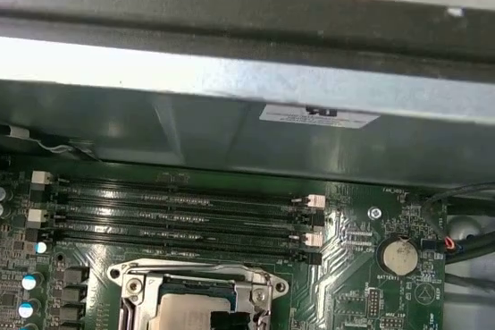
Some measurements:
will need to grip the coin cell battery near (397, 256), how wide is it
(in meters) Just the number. 0.023
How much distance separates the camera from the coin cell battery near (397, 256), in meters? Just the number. 0.199
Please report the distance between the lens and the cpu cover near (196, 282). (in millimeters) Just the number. 197
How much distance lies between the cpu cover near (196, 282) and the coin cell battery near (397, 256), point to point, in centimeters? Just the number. 11.4
